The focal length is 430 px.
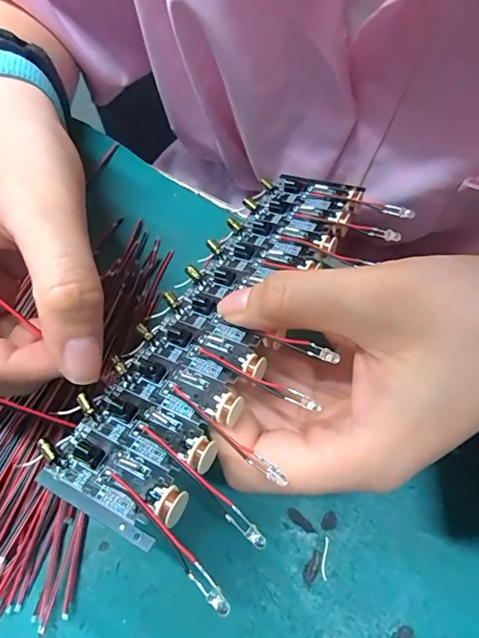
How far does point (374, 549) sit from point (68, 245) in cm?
15.3

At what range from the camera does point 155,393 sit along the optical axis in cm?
13.9

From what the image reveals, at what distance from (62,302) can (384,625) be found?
0.15 metres

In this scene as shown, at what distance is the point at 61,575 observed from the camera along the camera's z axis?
0.16 meters

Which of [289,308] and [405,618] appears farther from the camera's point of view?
[405,618]

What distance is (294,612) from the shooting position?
15.6cm

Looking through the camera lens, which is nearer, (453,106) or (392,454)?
(392,454)

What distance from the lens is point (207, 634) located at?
15.3cm

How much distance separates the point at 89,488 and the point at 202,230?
155 millimetres

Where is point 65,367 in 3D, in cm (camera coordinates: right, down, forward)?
(-5.2, 1.4, 12.9)

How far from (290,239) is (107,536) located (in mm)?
138

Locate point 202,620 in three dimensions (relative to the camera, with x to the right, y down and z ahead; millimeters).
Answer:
(-13, 108, 155)

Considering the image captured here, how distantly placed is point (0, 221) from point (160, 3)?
0.529 ft

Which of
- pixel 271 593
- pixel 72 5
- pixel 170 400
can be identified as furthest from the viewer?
pixel 72 5

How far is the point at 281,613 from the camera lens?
156 millimetres

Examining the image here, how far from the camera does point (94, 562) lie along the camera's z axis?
164mm

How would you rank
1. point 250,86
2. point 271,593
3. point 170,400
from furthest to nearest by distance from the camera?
point 250,86 > point 271,593 > point 170,400

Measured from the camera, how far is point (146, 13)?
0.23 m

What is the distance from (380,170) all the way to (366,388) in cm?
13.1

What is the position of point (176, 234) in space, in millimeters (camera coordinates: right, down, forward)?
(-35, -46, 237)

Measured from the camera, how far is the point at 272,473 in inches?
4.35

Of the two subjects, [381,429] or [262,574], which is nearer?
[381,429]

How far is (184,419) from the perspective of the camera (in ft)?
0.43
